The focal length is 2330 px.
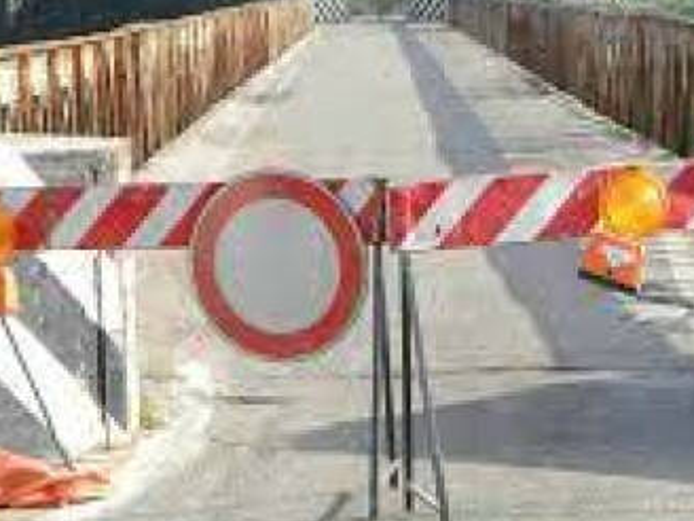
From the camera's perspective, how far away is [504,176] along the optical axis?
7300mm

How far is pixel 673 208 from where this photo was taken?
24.4 feet

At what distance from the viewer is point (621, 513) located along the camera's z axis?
7.07 meters

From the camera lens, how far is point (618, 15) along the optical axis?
2535 cm

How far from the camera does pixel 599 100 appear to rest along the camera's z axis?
27.1 m

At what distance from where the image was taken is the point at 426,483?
763 cm

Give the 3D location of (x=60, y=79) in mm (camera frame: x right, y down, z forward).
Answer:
(-1980, -1251, 16225)

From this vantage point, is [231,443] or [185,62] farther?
[185,62]

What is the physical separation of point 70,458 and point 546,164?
12302mm

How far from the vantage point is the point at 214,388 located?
9707 millimetres

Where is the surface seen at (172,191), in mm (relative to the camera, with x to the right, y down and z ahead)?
(-558, -220, 7492)

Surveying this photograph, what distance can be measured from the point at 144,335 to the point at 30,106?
13.3 ft

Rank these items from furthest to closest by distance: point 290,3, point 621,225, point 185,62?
point 290,3
point 185,62
point 621,225

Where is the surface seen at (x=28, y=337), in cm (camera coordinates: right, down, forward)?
(-110, 27, 815)

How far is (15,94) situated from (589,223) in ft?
24.3

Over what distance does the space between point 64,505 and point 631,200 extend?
2.03m

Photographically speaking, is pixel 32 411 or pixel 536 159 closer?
pixel 32 411

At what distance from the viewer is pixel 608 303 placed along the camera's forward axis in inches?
454

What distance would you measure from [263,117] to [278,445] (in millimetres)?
19185

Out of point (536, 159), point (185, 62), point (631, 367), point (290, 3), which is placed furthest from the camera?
point (290, 3)

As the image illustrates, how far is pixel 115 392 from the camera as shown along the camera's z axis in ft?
27.7

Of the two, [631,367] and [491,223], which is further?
[631,367]

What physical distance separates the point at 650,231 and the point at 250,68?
33.0m
